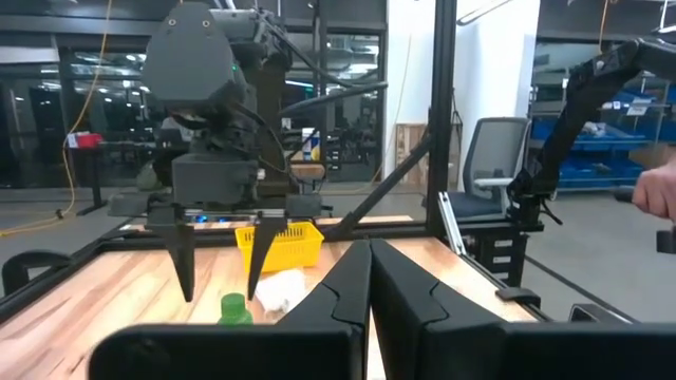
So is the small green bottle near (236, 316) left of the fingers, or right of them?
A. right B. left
B
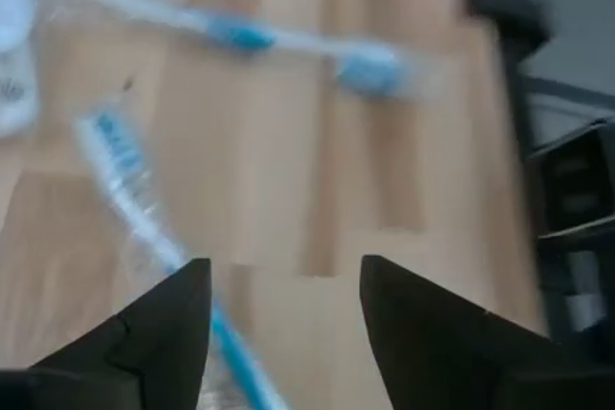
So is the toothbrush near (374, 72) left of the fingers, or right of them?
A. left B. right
B
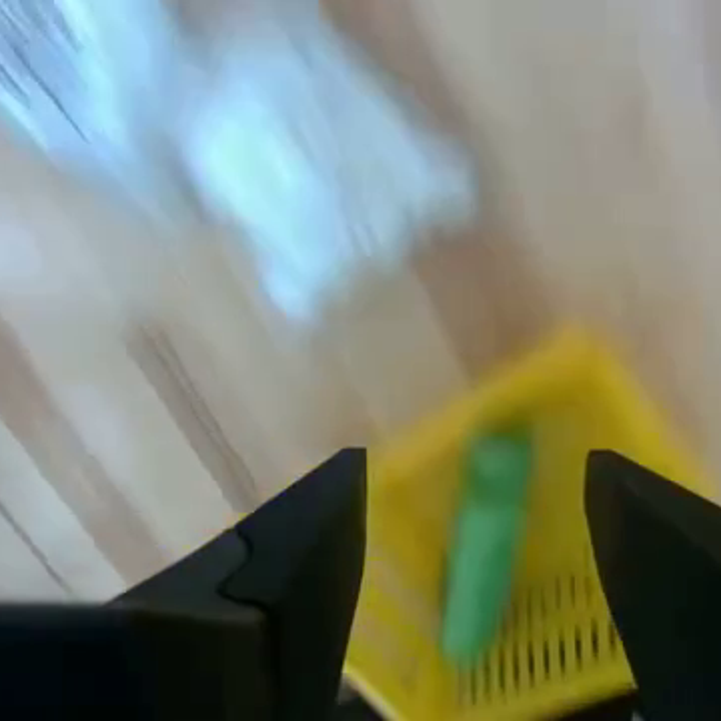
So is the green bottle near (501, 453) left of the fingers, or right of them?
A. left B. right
B
